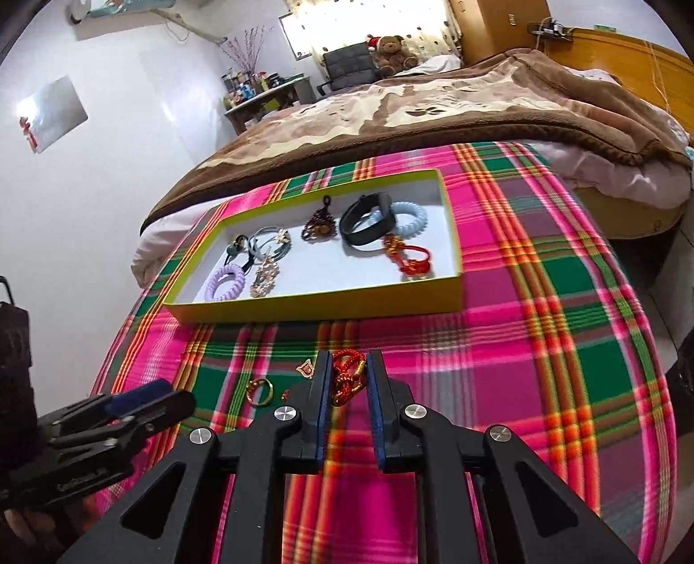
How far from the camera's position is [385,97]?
40.15 inches

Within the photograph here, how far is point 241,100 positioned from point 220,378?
268.2 cm

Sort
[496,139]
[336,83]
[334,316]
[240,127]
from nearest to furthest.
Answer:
[334,316] < [496,139] < [336,83] < [240,127]

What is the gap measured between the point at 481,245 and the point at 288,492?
22.1 cm

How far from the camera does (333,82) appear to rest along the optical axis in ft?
6.547

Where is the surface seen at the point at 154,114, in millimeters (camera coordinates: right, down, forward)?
(-1296, -1152, 1277)

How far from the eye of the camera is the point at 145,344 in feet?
0.860

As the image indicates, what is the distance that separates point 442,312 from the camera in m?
0.174

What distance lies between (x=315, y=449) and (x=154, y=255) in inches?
32.96

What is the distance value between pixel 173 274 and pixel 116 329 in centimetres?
118.7

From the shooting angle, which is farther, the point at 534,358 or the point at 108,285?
the point at 108,285

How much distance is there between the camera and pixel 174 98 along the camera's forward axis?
56.10 inches

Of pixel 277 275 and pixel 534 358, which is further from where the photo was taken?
pixel 277 275

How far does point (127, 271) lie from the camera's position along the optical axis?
45.85 inches

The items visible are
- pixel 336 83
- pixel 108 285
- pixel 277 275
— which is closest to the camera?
pixel 277 275

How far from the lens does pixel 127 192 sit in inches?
45.63

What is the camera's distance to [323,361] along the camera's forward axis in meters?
0.106

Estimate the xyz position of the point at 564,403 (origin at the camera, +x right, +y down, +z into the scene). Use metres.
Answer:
(0.119, 0.065, 0.105)

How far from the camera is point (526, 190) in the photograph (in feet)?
0.752

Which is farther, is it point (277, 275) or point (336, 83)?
point (336, 83)

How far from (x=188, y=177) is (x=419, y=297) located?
954mm

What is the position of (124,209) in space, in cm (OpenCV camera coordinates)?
(-124.7, -42.0, 114.7)

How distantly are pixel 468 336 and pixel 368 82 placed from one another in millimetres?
2384
